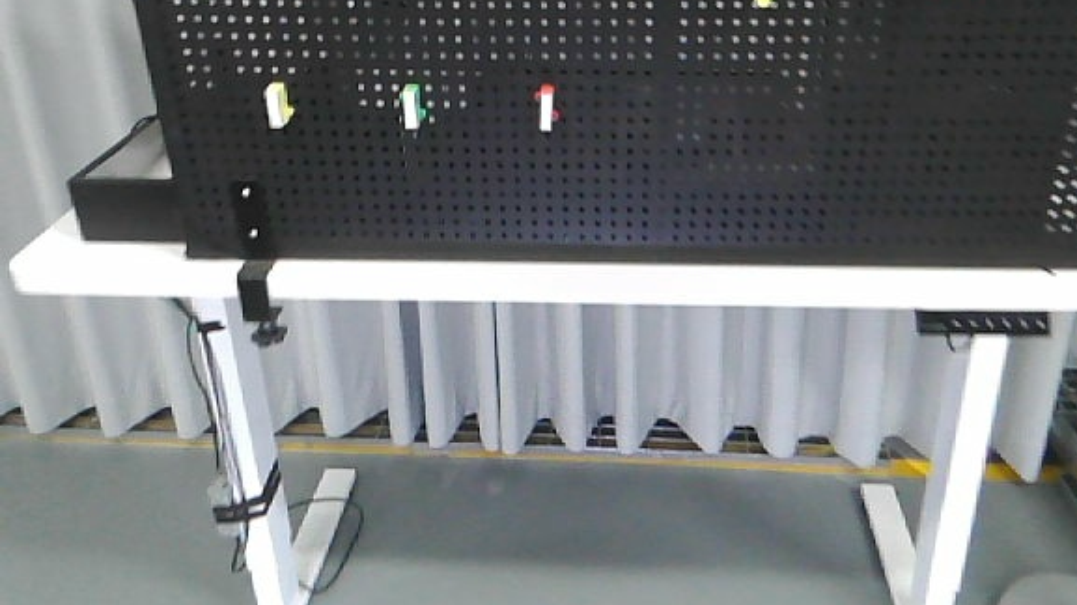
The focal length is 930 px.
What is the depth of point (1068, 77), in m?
0.875
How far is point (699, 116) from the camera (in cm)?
89.4
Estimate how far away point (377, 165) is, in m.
0.927
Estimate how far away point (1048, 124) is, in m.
0.887
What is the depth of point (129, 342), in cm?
194.5
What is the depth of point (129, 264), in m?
0.974
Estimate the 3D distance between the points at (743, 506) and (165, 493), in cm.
115.8
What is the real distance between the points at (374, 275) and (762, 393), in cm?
112.5
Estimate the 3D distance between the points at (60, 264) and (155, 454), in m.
1.173
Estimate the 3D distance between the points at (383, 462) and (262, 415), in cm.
61.7
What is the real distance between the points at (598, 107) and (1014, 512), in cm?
137.4
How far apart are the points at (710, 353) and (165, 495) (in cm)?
112.1
